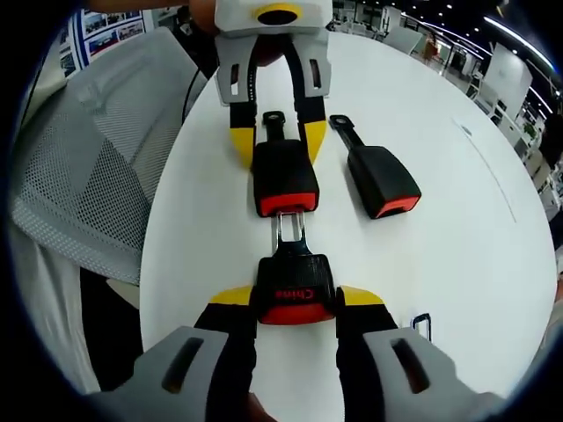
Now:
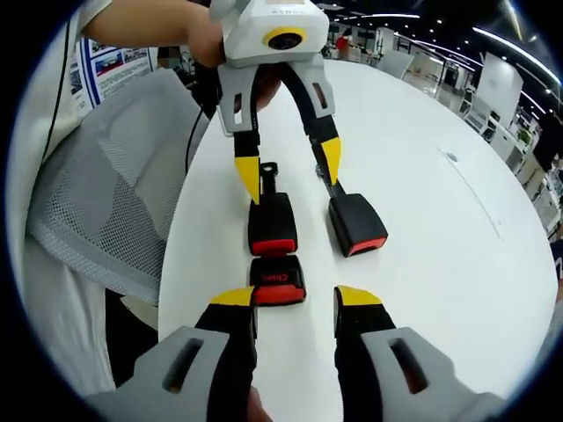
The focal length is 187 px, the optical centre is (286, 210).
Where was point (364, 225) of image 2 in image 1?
[395, 180]
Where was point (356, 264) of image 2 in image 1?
[383, 228]
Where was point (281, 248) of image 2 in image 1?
[298, 204]
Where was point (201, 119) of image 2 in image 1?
[199, 76]
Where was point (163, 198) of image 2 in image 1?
[152, 157]
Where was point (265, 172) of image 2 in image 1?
[270, 120]
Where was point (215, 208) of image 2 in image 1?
[212, 163]
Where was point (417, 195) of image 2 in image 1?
[438, 161]
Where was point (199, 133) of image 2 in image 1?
[196, 91]
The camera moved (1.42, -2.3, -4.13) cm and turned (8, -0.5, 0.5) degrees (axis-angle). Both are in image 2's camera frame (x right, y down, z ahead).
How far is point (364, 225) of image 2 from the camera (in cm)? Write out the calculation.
In image 1: (395, 180)
Lens distortion: too large to triangulate
Estimated depth ~ 18.8 cm
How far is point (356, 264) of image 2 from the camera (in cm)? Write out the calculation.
In image 1: (383, 228)
Lens distortion: too large to triangulate
Estimated depth ~ 19.5 cm
